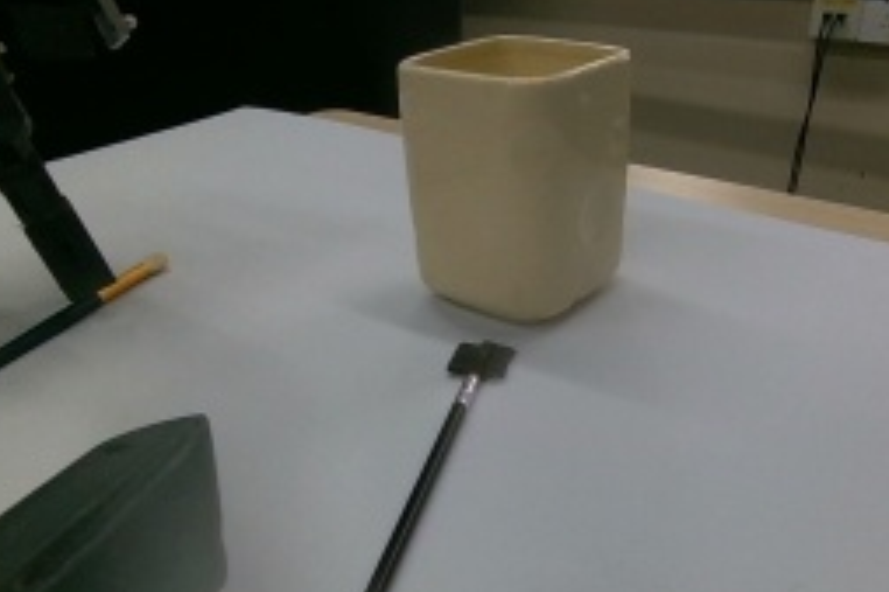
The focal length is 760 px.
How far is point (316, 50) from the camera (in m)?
1.138
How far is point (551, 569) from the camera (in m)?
0.231
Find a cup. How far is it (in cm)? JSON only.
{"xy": [516, 173], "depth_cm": 30.6}
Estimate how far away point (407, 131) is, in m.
0.329
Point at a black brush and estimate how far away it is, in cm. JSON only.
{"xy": [418, 499], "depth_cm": 25.4}
